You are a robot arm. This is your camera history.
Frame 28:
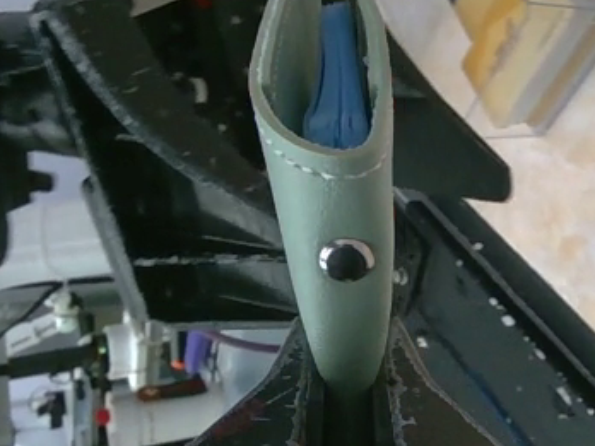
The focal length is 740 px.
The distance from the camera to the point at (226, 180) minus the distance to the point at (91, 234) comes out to -35.0 cm.
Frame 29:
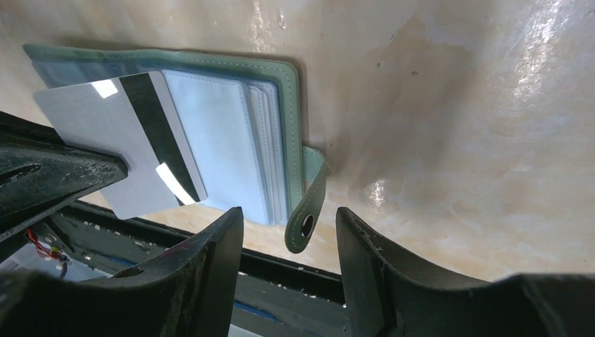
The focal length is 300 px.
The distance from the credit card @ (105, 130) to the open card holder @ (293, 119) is 9.3 cm.
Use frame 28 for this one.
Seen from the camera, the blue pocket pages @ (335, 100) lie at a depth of 9.6 cm.
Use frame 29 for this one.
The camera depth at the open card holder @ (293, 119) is 13.4 cm.
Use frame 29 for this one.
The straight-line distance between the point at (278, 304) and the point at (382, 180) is 18.3 cm.
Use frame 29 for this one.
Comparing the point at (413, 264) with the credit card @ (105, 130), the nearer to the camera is the point at (413, 264).
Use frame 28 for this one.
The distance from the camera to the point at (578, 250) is 40.0 cm.
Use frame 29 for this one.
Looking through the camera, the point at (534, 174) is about 11.2 cm away.
